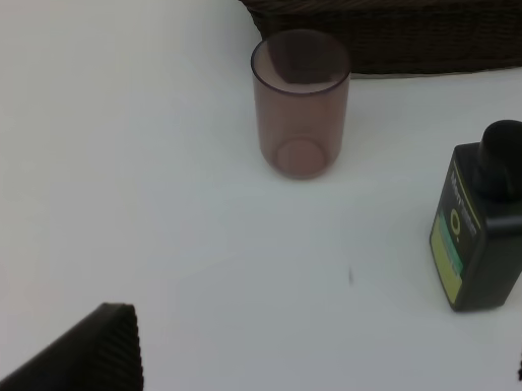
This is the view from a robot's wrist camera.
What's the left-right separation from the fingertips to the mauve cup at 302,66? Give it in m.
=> 0.010 metres left, approximately.
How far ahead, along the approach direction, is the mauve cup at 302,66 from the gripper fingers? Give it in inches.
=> That'd be 13.0 inches.
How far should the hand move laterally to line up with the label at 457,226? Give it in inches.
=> Maybe 3.3 inches right.
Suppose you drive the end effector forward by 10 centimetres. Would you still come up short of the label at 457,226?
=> yes
